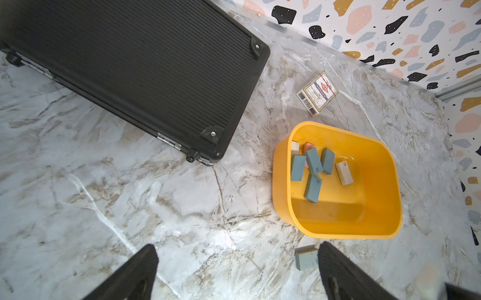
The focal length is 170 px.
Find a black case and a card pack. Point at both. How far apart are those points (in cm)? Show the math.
Black case: pixel (130, 65), depth: about 20.1 cm
Card pack: pixel (317, 92), depth: about 35.3 cm
Difference in the image plane: about 29.5 cm
Depth difference = 35.3 - 20.1 = 15.2 cm
Total distance = sqrt(difference in the image plane^2 + depth difference^2) = sqrt(29.5^2 + 15.2^2) = 33.2 cm
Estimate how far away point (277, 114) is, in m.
0.332
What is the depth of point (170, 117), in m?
0.204
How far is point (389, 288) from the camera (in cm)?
34.3
